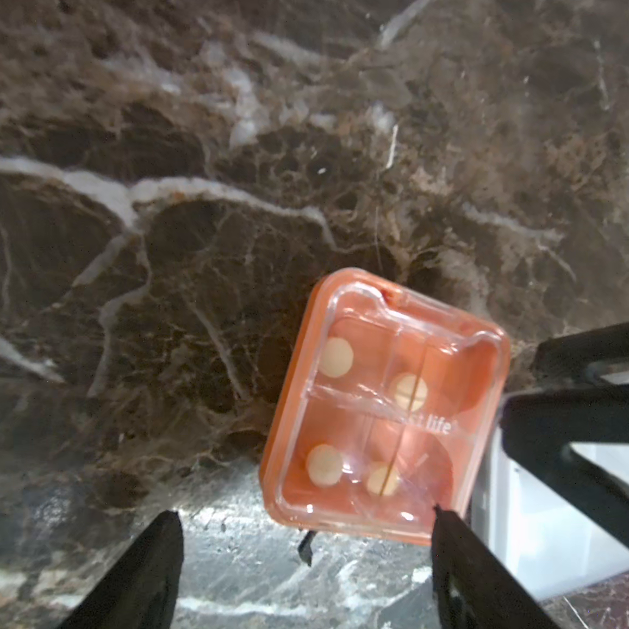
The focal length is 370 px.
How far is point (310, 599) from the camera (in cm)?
12.8
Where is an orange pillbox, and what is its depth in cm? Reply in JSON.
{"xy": [398, 368], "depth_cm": 11.3}
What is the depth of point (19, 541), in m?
0.099
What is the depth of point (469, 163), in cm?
12.5
